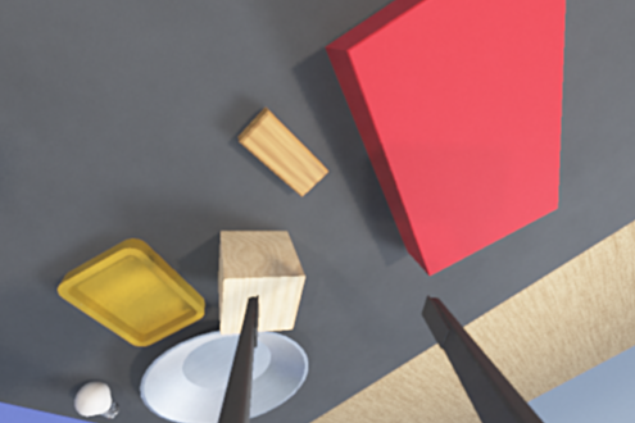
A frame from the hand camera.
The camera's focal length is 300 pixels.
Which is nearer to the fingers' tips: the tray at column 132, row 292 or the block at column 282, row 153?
block

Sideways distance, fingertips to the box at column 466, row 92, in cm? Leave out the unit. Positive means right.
8

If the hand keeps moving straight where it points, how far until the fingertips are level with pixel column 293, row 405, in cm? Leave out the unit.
13

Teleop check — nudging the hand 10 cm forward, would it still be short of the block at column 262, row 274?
no

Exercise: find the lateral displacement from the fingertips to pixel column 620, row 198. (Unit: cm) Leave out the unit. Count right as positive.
32

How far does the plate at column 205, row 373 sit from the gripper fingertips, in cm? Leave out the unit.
24

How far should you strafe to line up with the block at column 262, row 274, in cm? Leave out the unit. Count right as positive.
-4

